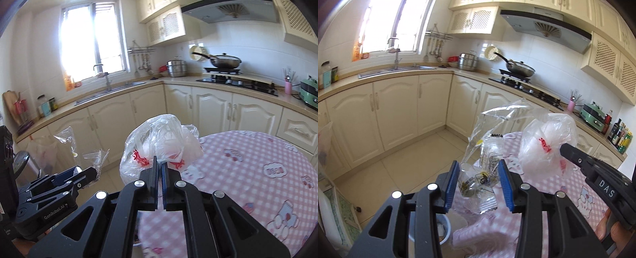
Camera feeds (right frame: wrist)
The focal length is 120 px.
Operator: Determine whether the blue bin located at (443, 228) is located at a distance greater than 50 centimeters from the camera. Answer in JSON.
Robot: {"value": true}
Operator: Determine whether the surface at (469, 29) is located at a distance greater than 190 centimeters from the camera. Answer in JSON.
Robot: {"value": false}
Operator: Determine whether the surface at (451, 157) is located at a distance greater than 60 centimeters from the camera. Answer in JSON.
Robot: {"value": true}
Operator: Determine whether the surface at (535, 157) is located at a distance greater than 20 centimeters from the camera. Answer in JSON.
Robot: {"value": false}
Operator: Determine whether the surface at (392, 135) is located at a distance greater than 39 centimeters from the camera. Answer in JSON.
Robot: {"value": true}
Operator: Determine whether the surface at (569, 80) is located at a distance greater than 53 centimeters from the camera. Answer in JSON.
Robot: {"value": true}
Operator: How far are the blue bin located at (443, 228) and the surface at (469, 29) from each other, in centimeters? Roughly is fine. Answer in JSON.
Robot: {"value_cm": 208}
